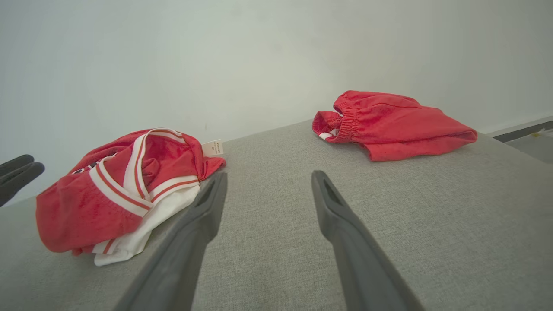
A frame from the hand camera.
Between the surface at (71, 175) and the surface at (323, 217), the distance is 28.5 cm.
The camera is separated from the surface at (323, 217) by 9.1 cm.
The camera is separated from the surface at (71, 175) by 22.6 cm.
